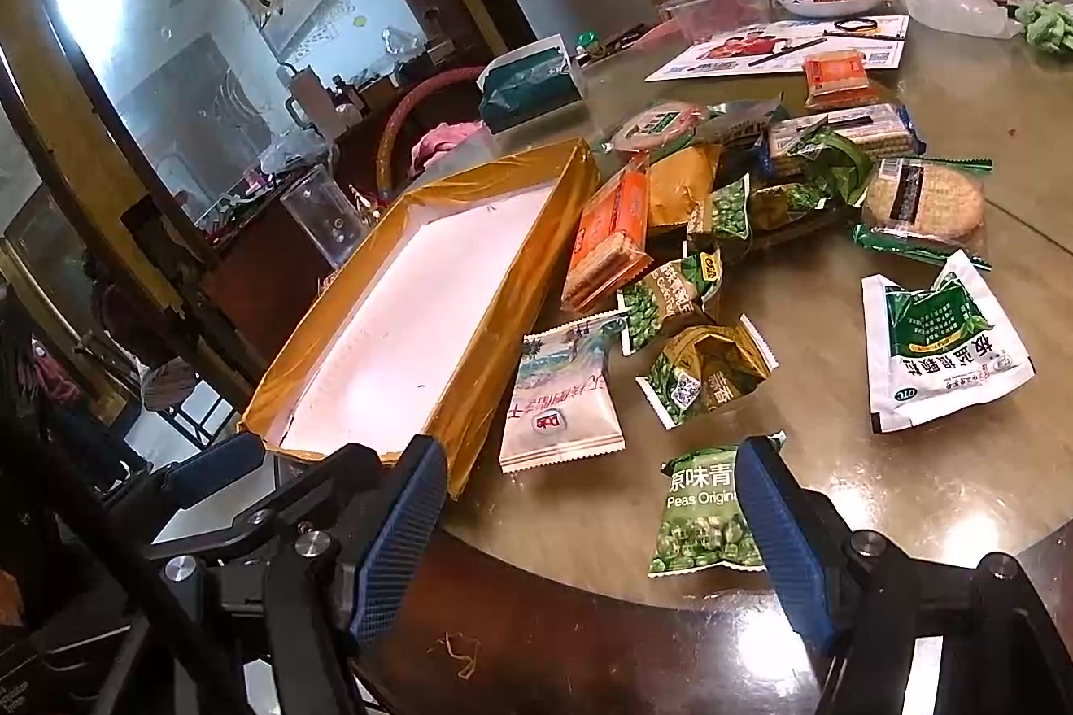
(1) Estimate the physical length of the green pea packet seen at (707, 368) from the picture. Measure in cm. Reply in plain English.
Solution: Around 5.8 cm long.
